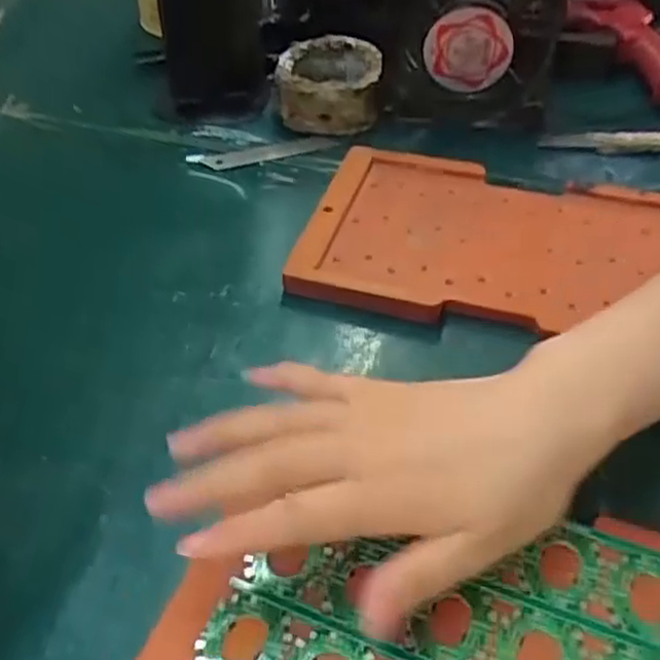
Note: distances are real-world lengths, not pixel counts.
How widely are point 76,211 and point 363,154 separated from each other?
0.197m

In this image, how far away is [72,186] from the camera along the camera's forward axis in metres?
0.511

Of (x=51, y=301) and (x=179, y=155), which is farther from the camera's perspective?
(x=179, y=155)

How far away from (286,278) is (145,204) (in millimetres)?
131

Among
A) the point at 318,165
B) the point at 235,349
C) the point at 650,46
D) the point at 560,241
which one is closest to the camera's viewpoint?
the point at 235,349

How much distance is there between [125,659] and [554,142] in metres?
0.438

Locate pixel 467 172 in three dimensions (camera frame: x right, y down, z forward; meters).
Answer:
(0.091, -0.104, 0.499)

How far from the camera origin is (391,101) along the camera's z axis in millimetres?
552

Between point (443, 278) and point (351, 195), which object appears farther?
point (351, 195)

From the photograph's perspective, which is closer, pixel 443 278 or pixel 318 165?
pixel 443 278

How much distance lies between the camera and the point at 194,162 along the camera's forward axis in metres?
0.531

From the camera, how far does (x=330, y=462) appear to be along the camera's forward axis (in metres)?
0.279

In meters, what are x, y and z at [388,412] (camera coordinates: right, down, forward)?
(0.023, 0.033, 0.298)

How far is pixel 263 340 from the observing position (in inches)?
16.05

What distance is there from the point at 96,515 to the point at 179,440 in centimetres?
8.0

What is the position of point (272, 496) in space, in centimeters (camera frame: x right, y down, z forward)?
(-2.1, 6.1, 27.5)

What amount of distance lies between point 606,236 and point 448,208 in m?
0.095

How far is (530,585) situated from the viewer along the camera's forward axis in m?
0.301

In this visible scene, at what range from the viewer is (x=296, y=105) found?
21.53 inches

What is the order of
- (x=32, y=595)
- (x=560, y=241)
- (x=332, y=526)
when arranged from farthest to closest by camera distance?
1. (x=560, y=241)
2. (x=32, y=595)
3. (x=332, y=526)

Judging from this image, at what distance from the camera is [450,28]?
1.672ft

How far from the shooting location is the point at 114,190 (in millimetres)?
511

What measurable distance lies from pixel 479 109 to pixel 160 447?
1.154 feet
